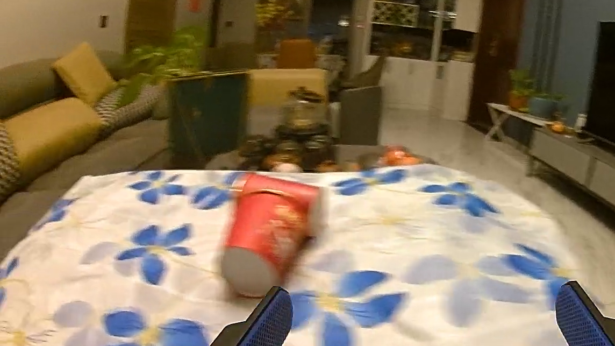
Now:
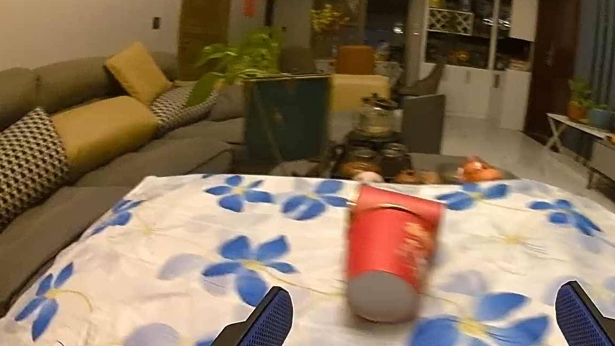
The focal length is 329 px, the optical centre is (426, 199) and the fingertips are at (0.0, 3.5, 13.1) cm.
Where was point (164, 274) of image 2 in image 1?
[86, 260]
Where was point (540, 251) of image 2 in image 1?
[415, 231]
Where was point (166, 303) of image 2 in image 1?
[85, 284]
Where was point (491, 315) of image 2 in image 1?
[350, 291]
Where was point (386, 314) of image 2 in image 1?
[254, 289]
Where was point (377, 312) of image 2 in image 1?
[249, 288]
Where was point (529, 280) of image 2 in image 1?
[395, 258]
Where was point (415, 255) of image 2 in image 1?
[278, 234]
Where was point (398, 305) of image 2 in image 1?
[265, 281]
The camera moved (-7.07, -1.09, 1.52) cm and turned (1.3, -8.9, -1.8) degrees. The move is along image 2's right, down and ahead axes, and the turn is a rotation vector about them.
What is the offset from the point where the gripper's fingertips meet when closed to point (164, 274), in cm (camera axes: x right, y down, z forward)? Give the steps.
In image 1: (86, 260)
Lens distortion: too large to triangulate
Estimated depth: about 21.1 cm
Right of the camera: about -22.7 cm
Down from the camera: about 6.5 cm
Offset = (right, down, depth) - fingertips = (-22.7, 6.5, 21.1) - (0.0, 3.5, 13.1) = (-22.7, 3.0, 8.0) cm
Would closing now pinch that exact spot? no
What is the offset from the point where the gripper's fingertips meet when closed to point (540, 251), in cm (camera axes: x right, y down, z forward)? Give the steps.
In image 1: (415, 231)
Lens distortion: too large to triangulate
Estimated depth: about 29.9 cm
Right of the camera: about 10.9 cm
Down from the camera: about 4.9 cm
Offset = (right, down, depth) - fingertips = (10.9, 4.9, 29.9) - (0.0, 3.5, 13.1) = (10.9, 1.4, 16.8) cm
Would closing now pinch that exact spot? no
